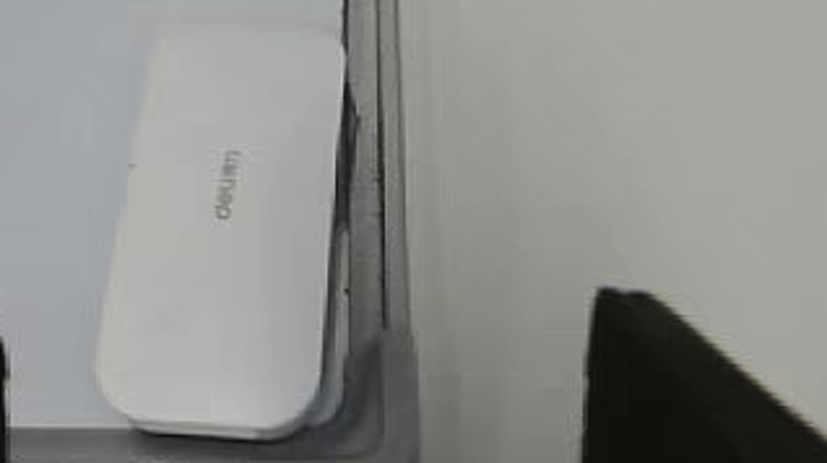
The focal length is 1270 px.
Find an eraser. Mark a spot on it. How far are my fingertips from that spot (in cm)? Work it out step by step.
Where the fingertips would meet: at (287, 384), depth ~ 12.1 cm
Eraser: at (222, 238), depth ~ 34.6 cm
Forward = object depth - fingertip depth = 34.6 - 12.1 = 22.5 cm
Right of the fingertips ~ -2.0 cm
Down from the fingertips ~ 0.8 cm
Total distance = sqrt(forward**2 + right**2 + down**2) = sqrt(22.5**2 + (-2.0)**2 + 0.8**2) = 22.6 cm
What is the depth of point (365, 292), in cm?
37.3
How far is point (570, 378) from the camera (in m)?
0.359
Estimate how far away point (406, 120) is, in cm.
41.1
